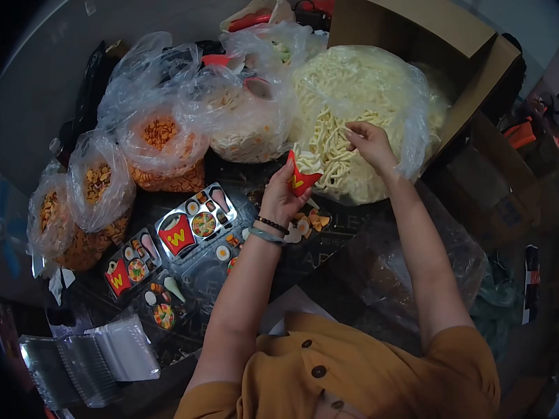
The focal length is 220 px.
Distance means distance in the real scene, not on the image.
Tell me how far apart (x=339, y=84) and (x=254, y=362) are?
1.933ft

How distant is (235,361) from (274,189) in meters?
0.292

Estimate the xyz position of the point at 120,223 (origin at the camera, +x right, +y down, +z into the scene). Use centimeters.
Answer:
(-42.9, 3.7, 46.0)

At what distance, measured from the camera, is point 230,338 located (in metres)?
0.275

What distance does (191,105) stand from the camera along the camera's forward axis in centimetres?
38.0

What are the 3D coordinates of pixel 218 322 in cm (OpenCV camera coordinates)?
(-9.8, 17.4, 29.0)

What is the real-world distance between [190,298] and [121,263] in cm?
21.2

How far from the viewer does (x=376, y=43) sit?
1.518 feet

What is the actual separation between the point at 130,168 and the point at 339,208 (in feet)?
1.749

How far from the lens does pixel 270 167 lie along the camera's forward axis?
53.8 centimetres

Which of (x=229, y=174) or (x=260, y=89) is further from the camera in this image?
(x=229, y=174)

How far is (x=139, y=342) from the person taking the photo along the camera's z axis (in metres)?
0.361

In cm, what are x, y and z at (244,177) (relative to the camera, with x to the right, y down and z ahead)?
(-8.8, -8.0, 53.5)

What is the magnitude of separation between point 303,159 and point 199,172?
0.872 feet

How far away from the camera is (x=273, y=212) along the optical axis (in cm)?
36.6

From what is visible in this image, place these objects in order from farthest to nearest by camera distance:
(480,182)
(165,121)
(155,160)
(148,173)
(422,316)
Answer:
(480,182) → (165,121) → (148,173) → (155,160) → (422,316)

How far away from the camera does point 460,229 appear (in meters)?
0.670

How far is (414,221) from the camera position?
307 mm

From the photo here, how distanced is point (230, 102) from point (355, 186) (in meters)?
0.399

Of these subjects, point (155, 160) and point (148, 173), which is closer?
point (155, 160)

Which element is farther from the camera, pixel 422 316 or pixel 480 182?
pixel 480 182

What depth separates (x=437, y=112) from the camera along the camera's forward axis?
0.387m

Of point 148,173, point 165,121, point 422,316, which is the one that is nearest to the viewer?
point 422,316
